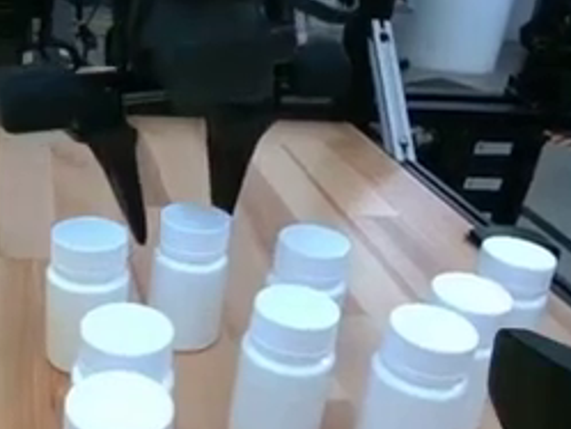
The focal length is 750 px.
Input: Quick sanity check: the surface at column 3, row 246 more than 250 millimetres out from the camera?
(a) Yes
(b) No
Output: (a) Yes
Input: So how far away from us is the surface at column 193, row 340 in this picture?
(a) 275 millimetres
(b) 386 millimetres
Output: (b) 386 millimetres
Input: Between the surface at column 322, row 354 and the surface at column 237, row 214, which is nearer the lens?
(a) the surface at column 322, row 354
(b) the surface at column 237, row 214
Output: (a) the surface at column 322, row 354
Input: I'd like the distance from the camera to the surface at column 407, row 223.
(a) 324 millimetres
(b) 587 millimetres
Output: (b) 587 millimetres
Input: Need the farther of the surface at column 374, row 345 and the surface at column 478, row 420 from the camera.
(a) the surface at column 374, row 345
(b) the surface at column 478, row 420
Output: (a) the surface at column 374, row 345
